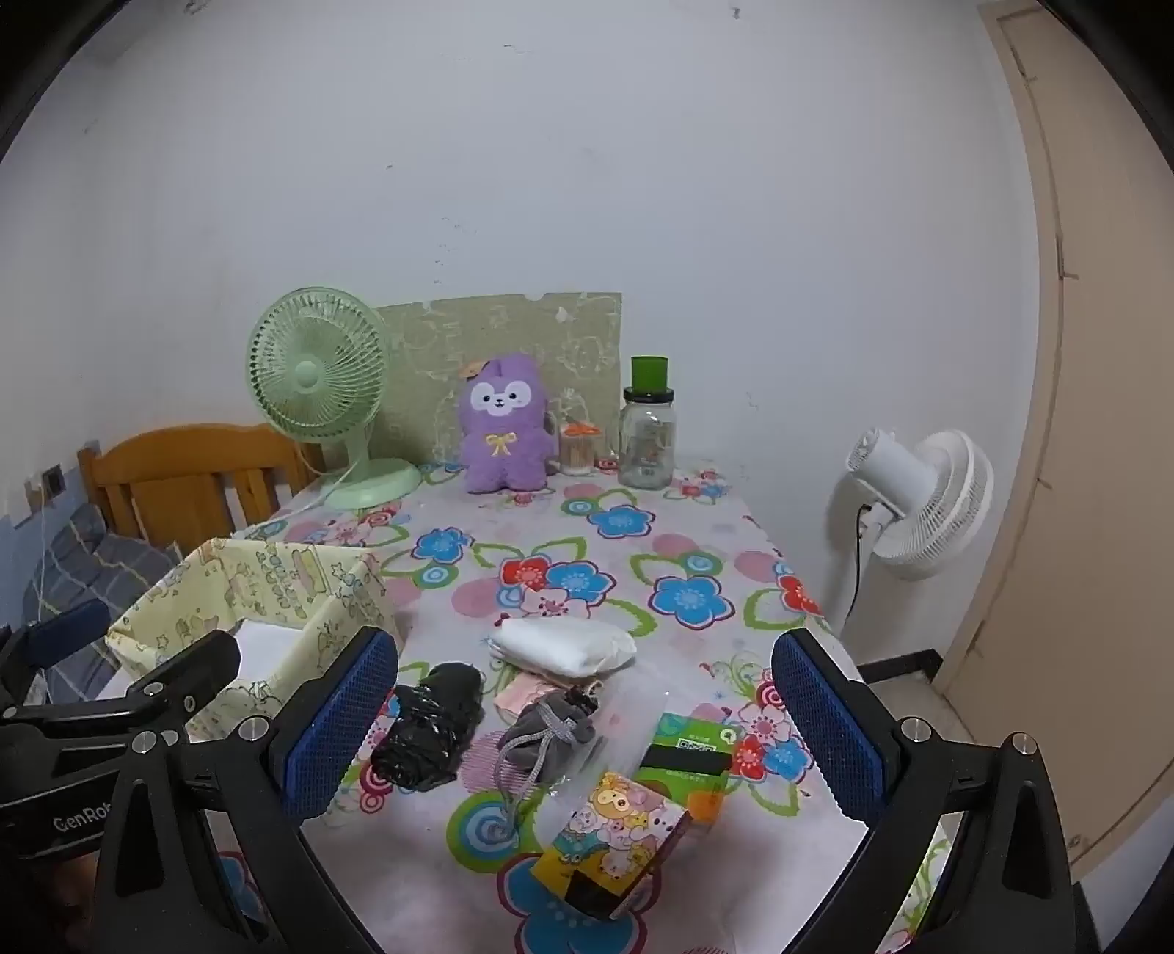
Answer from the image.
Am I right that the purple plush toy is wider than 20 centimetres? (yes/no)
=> no
